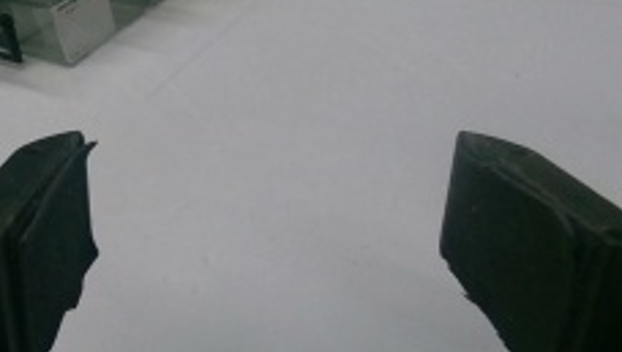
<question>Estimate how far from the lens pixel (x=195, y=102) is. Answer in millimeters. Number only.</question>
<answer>239</answer>
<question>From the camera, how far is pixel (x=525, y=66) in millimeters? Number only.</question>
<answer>248</answer>
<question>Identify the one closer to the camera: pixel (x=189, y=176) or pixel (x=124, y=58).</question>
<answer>pixel (x=189, y=176)</answer>
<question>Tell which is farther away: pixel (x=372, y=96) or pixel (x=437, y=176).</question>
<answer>pixel (x=372, y=96)</answer>
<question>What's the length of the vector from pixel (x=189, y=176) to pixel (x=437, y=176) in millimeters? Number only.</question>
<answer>83</answer>
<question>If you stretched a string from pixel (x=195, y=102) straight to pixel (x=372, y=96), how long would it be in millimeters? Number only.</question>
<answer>71</answer>
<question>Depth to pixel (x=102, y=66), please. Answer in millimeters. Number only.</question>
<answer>265</answer>
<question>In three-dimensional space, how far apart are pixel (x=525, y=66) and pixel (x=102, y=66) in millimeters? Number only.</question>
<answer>181</answer>
